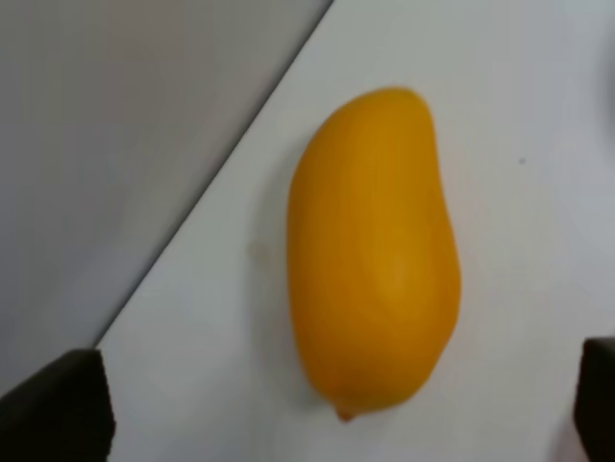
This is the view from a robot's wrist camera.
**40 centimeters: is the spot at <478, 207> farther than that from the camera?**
Nope

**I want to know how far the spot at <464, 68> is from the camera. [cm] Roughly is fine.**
~25 centimeters

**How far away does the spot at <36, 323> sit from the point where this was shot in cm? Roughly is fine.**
~24 centimeters

